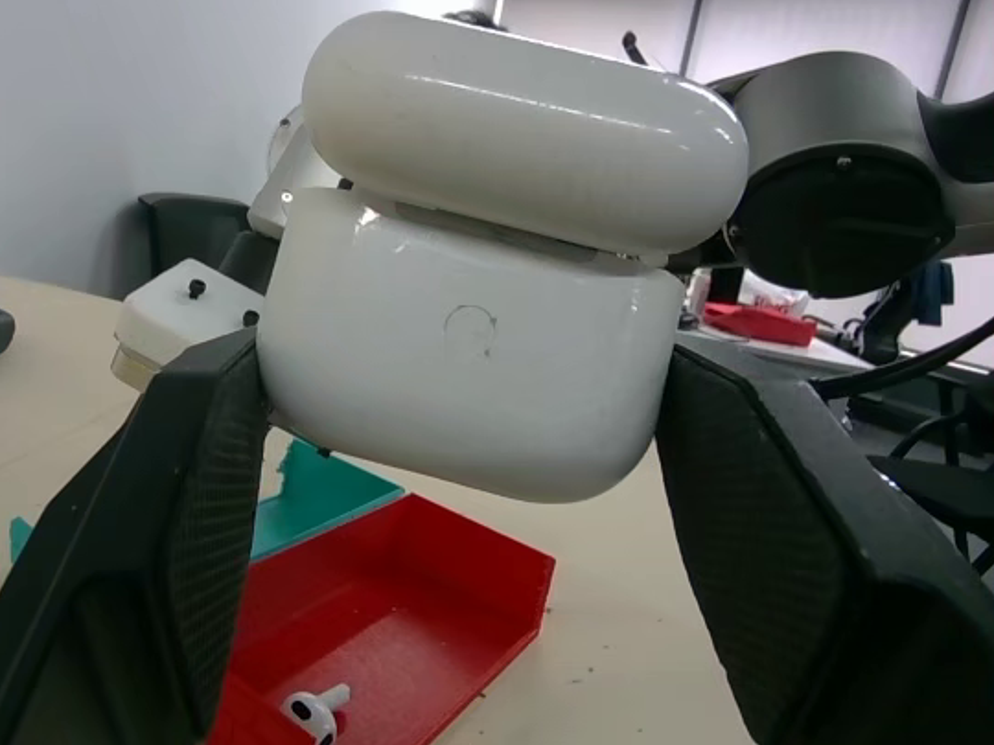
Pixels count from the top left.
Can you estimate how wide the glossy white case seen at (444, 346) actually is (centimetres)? 3.1
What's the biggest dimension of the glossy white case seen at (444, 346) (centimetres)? 4.9
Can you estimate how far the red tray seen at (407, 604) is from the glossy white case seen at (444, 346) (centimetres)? 28.4
